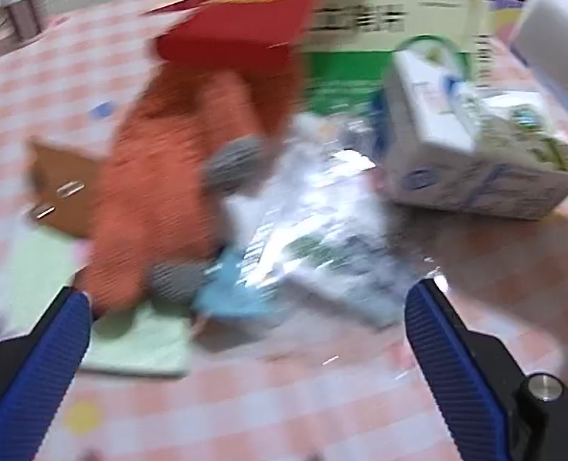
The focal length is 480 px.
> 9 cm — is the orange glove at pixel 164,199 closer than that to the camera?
No.
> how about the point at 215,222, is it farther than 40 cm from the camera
No.
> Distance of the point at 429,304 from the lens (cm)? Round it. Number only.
10
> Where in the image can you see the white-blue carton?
473,153
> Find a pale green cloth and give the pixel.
133,330
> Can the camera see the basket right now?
No.
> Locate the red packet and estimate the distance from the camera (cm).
241,22, 19 cm
